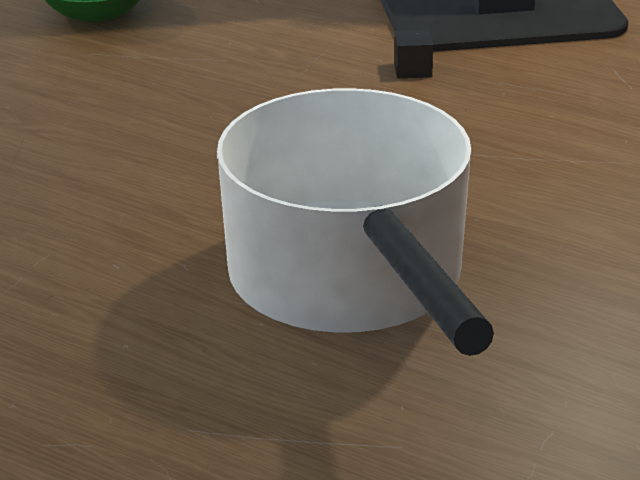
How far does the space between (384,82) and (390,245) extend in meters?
0.429

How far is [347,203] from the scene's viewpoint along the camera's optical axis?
1036 mm

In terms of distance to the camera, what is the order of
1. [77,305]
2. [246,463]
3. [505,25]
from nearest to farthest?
[246,463] → [77,305] → [505,25]

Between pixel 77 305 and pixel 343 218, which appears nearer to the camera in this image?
pixel 343 218

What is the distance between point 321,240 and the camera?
86.7 cm

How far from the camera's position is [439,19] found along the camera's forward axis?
1.304 meters

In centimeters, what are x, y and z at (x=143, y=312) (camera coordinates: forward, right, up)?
(92.8, -11.9, -4.9)

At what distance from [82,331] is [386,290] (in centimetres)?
20.3

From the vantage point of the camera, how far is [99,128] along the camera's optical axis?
115.1cm

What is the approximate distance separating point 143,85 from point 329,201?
265 millimetres

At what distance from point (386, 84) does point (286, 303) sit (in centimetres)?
36.4

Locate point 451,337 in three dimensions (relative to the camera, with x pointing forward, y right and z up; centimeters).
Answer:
(71.0, 6.8, -5.0)

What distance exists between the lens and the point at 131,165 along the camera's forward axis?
109.7 cm

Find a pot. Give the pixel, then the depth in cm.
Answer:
[342, 246], 86.7 cm

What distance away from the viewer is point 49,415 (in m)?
0.839

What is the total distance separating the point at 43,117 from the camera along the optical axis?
116.9 cm

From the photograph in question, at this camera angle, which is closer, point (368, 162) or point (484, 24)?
point (368, 162)

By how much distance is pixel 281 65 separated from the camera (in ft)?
4.093
